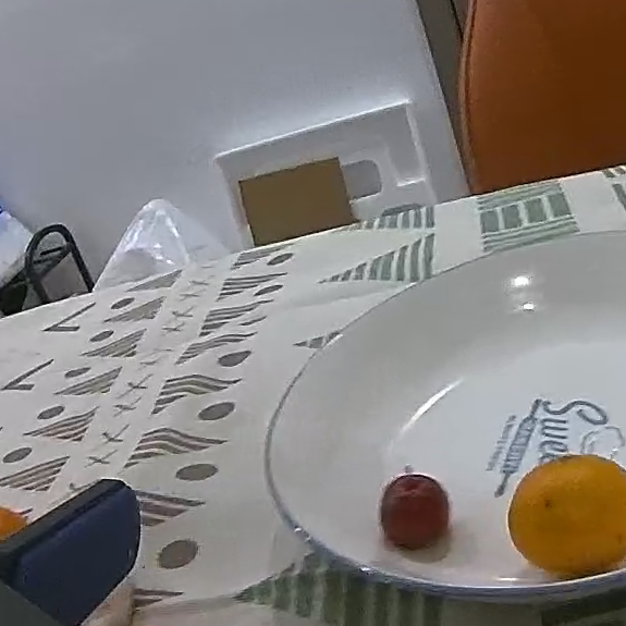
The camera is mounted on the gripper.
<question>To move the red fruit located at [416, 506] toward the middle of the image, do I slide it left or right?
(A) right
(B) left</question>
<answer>B</answer>
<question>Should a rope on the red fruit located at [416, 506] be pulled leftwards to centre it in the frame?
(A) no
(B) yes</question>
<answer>B</answer>
